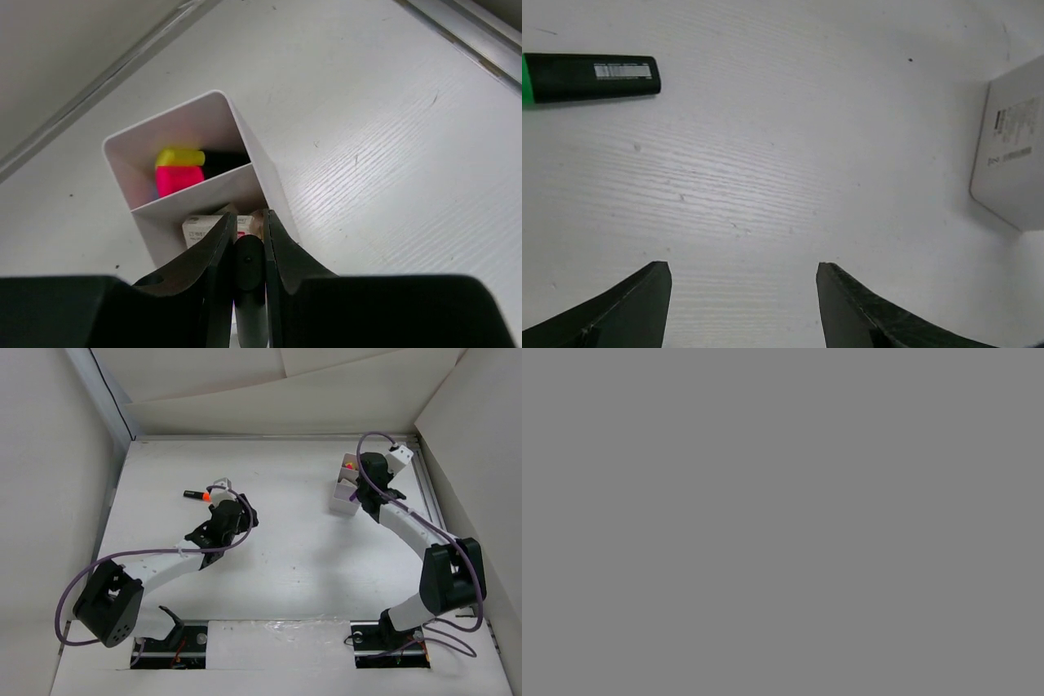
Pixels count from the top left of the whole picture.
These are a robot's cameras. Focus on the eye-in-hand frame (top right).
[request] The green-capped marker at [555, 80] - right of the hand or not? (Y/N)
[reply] N
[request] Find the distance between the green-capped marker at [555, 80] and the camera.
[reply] about 21.8 cm
